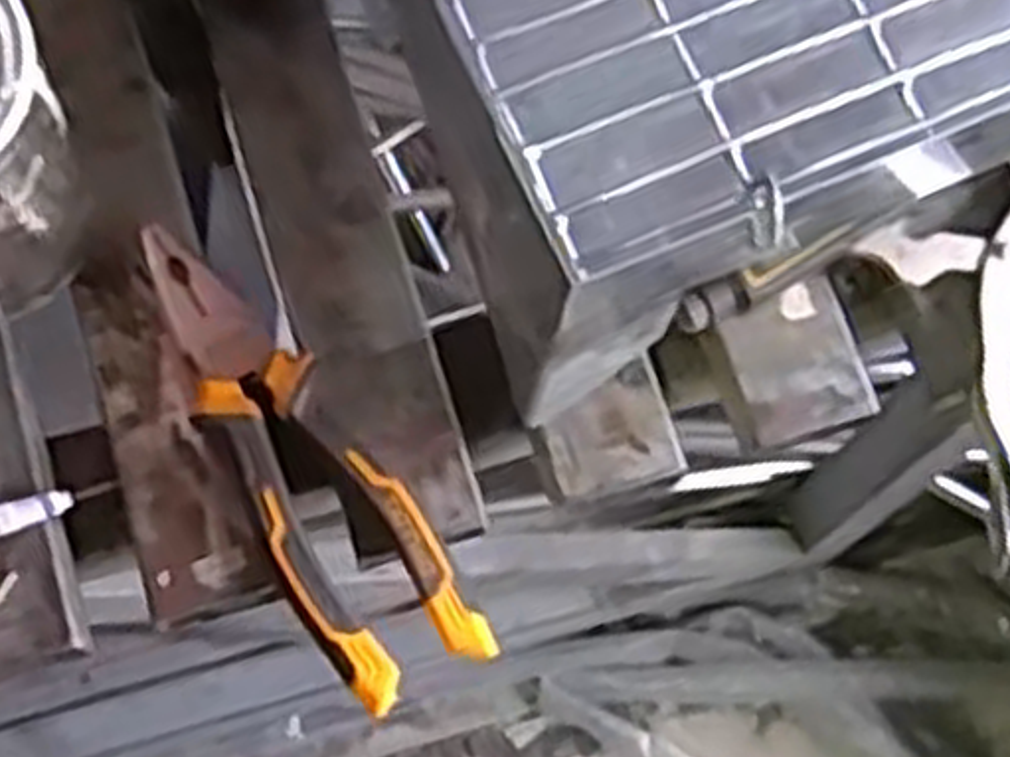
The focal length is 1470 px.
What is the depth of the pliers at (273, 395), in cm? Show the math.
Opposite edges: (147, 231), (403, 693)
True size parallel to the image plane ≈ 18.9 cm
Size in pixels = √((403 - 147)² + (693 - 231)²) = 528 px
Distance = focal length × true size / size in pixels = 1470 × 18.9 / 528 = 52.6 cm
